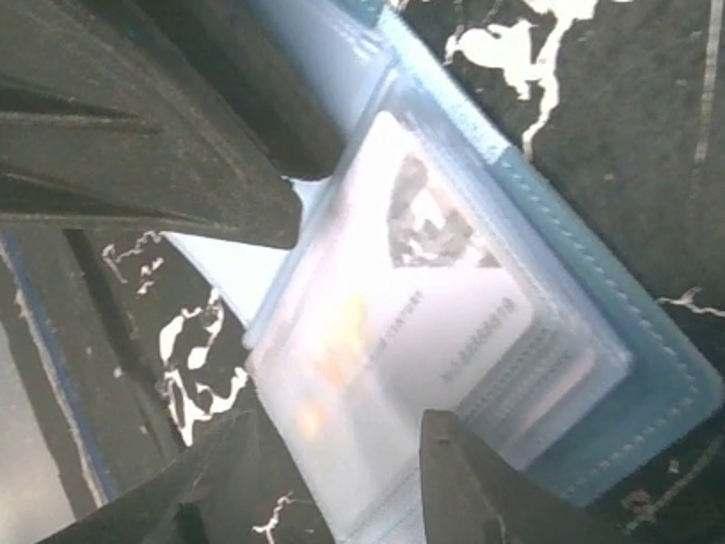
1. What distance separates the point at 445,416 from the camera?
134 millimetres.
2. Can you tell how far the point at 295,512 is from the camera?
229 millimetres.
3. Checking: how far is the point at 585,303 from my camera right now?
133 millimetres.
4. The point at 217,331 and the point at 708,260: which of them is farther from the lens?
The point at 217,331.
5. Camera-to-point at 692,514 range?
130 millimetres.
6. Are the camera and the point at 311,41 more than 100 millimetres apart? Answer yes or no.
Yes.
